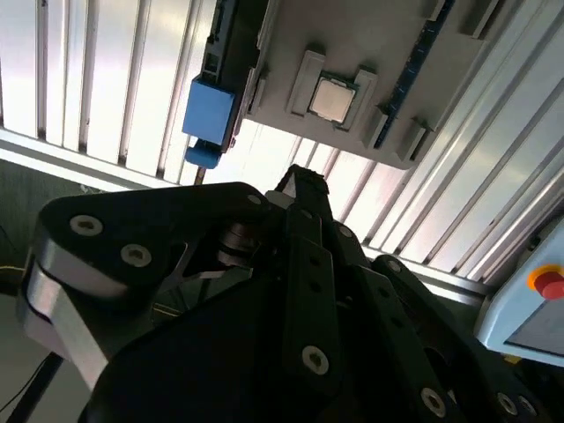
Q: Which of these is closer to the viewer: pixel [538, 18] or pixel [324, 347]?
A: pixel [324, 347]
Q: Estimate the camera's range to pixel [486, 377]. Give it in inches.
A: 3.3 in
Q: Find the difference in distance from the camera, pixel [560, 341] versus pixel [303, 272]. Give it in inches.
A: 13.7 in
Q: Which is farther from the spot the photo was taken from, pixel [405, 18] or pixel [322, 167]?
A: pixel [322, 167]
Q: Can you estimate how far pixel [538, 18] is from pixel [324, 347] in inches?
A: 13.5 in
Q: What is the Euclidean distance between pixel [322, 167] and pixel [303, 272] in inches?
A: 11.0 in
